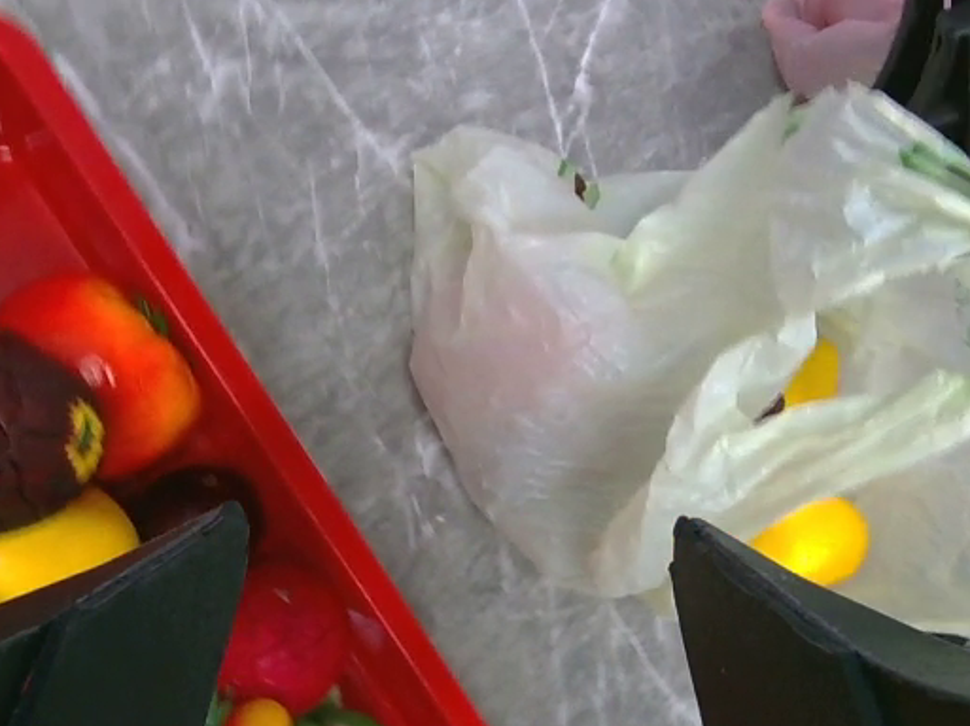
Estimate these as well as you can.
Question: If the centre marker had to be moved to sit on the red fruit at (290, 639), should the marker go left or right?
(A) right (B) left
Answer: B

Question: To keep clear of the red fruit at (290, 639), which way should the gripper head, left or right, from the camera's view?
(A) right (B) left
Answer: A

